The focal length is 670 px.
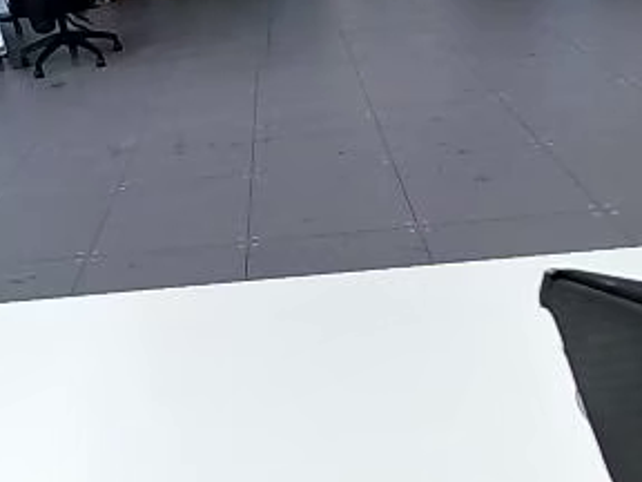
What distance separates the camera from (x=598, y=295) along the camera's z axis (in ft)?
0.289

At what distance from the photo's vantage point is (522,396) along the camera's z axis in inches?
15.05

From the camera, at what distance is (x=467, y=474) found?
0.335 metres

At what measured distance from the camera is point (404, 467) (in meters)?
0.343

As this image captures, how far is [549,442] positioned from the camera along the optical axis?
349 mm

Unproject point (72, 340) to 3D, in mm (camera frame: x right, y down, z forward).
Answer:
(-180, 72, 472)

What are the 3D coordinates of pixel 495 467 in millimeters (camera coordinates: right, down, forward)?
(87, 113, 338)

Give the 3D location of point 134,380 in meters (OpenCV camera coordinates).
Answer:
(-0.121, 0.090, 0.424)

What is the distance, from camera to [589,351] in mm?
90

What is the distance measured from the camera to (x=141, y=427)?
1.265 feet

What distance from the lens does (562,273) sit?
0.098 metres

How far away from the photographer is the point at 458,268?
51.3cm
